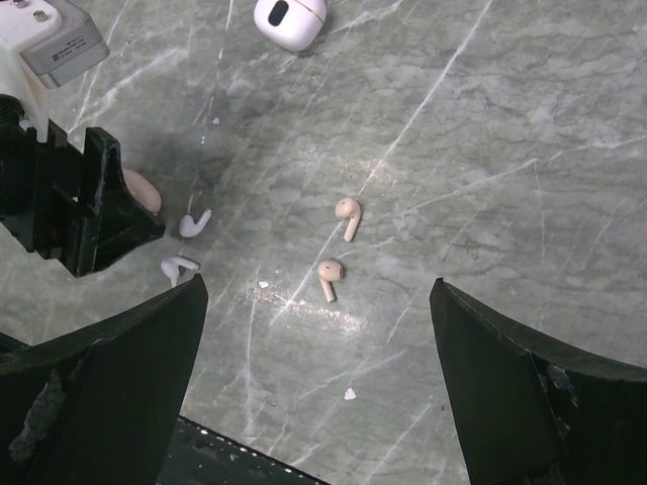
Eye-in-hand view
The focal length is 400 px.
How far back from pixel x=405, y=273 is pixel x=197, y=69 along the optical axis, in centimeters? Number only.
5.6
